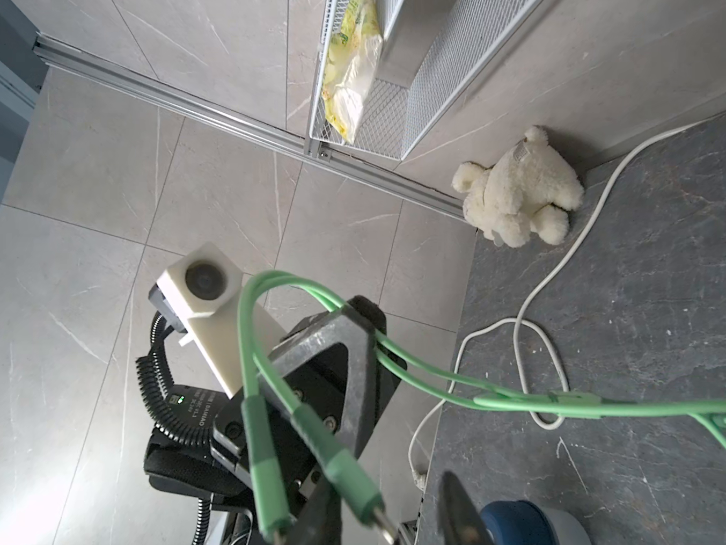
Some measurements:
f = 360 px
Checking point (675, 18) against point (491, 173), the farther from the camera turns out to be point (491, 173).
Of point (210, 234) and point (555, 389), the camera is closer to point (555, 389).
In camera coordinates, point (570, 362) has a depth of 47 centimeters.
Seen from the camera, point (547, 26) lies at a depth of 36 centimeters.
In the real scene, point (555, 389) and point (547, 26) are separated by 41 centimeters, point to point.
Point (455, 213) appears at a camera distance of 88 centimeters.
